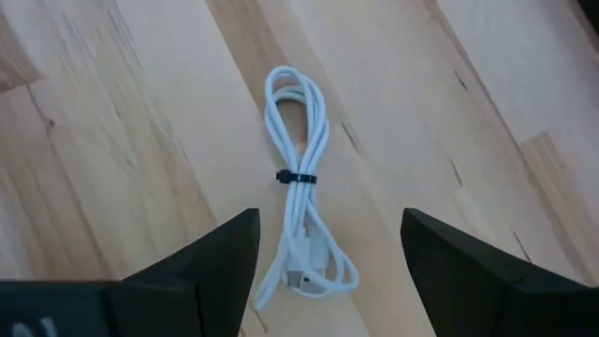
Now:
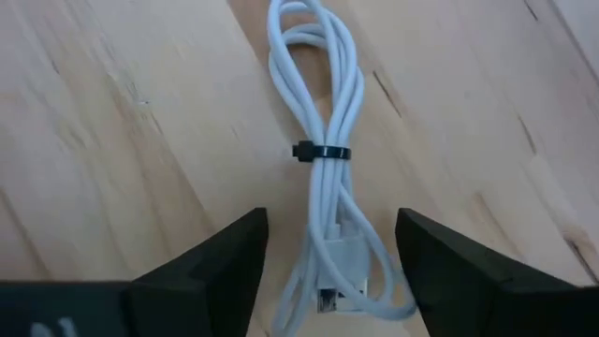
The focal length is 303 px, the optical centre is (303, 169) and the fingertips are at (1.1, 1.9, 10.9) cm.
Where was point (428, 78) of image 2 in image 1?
[382, 129]
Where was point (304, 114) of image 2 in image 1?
[285, 150]
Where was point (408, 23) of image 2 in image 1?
[370, 90]
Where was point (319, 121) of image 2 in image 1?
[296, 155]
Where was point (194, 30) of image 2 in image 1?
[216, 92]
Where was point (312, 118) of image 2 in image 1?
[290, 153]
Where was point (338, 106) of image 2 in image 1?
[310, 145]
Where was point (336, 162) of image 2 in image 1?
[305, 185]
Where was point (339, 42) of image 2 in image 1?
[313, 99]
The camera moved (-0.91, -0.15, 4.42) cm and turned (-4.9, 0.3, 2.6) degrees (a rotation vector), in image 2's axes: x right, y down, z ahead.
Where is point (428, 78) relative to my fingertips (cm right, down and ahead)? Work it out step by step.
Match in image 1: (382, 129)
Lens distortion: small
Without the rotation = (382, 129) rotated by (4.9, -0.3, -2.6) degrees = (379, 99)
Shift in x = 379 - 428 = -49 px
Pixels from centre = 379 - 303 = 76 px
Depth = (focal length * move right - pixels from centre * move ahead) / shift = (303 * (-0.91) - 76 * 4.42) / (-49) = (-275.73 - 335.92) / (-49) = -611.65 / (-49) = 12.5 cm
Right of the camera = (x - centre x) * depth / focal length = (428 - 303) * 12.5 / 303 = 5.2 cm
Down from the camera = (y - centre y) * depth / focal length = (78 - 169) * 12.5 / 303 = -3.8 cm
From the fingertips = (right, down, depth) - fingertips = (5.2, -3.8, 12.5) - (1.1, 1.9, 10.9) = (4.1, -5.7, 1.6) cm
Would the fingertips close on that exact spot? no
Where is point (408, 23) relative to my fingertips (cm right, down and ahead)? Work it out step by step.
Match in image 1: (370, 90)
Lens distortion: small
Without the rotation = (370, 90) rotated by (4.9, -0.3, -2.6) degrees = (366, 59)
Shift in x = 366 - 408 = -42 px
Pixels from centre = 366 - 303 = 63 px
Depth = (focal length * move right - pixels from centre * move ahead) / shift = (303 * (-0.91) - 63 * 4.42) / (-42) = (-275.73 - 278.46) / (-42) = -554.19 / (-42) = 13.2 cm
Right of the camera = (x - centre x) * depth / focal length = (408 - 303) * 13.2 / 303 = 4.6 cm
Down from the camera = (y - centre y) * depth / focal length = (23 - 169) * 13.2 / 303 = -6.4 cm
From the fingertips = (right, down, depth) - fingertips = (4.6, -6.4, 13.2) - (1.1, 1.9, 10.9) = (3.5, -8.3, 2.3) cm
Would the fingertips close on that exact spot? no
